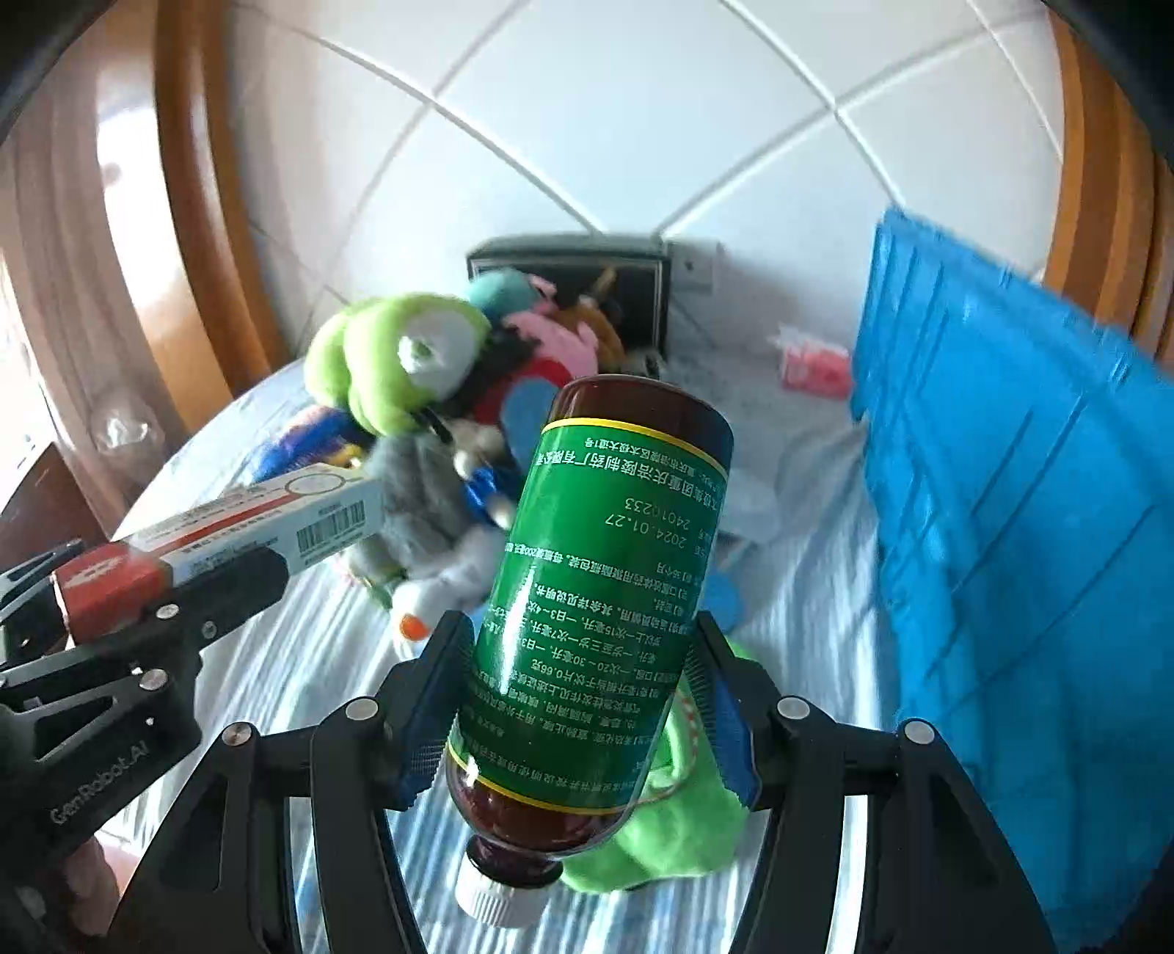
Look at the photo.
How far does the green label near column 599, row 617 lie from the point of view of this shot in m? Digits only. Not visible? Then just say null.

0.093

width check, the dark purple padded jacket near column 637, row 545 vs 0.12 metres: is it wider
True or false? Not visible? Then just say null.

null

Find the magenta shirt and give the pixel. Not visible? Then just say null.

null

